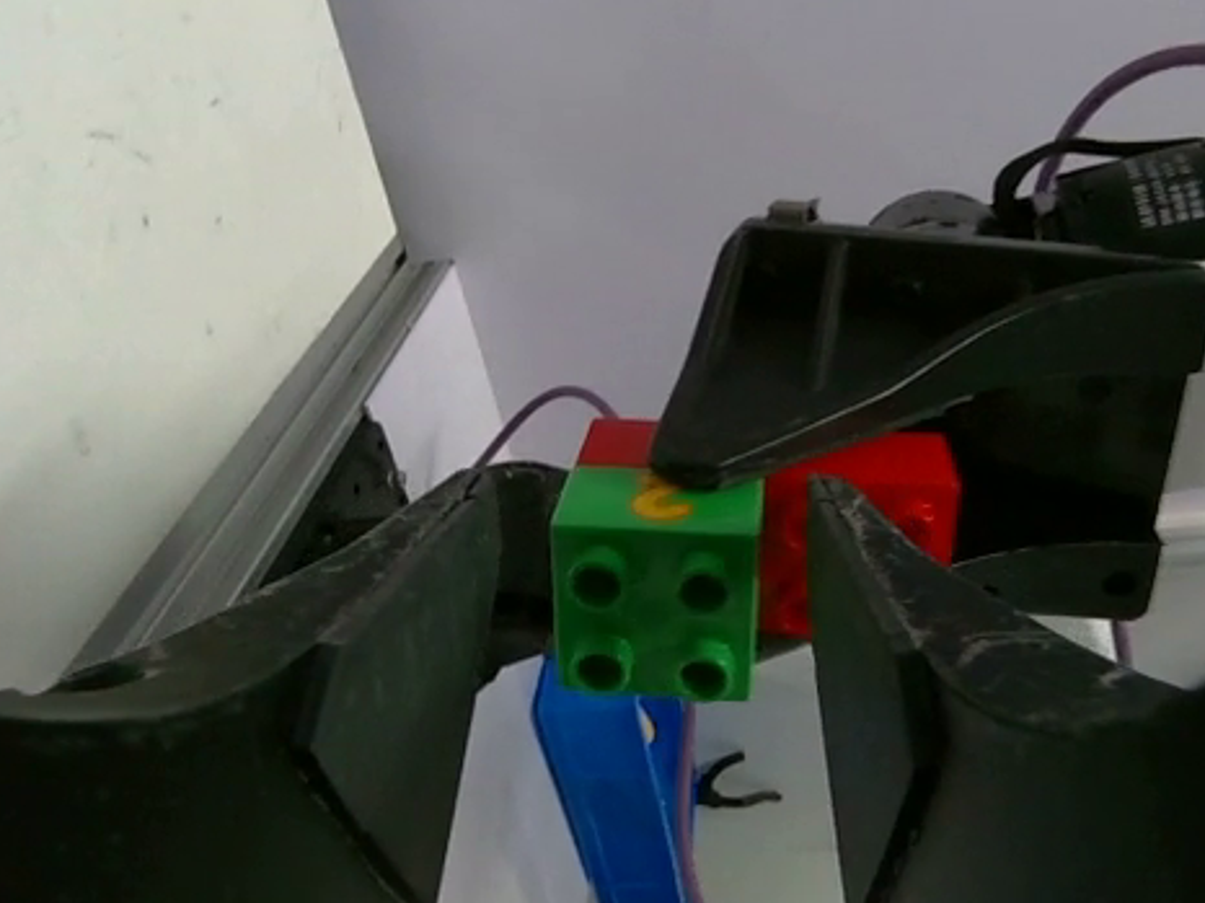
(1) In this wrist-camera image, is the green brick seen at (655, 588) closer to the camera than the blue box seen at (608, 746) or farther from it?
[A] closer
[B] farther
Solution: [A]
(2) Is the green brick seen at (655, 588) too wide relative to a 1 cm gripper opening?
[A] Yes
[B] No
Solution: [A]
(3) Direction in the image for moving the blue box seen at (608, 746) to the green brick seen at (655, 588)? Choose up or down.
[A] down
[B] up
Solution: [B]
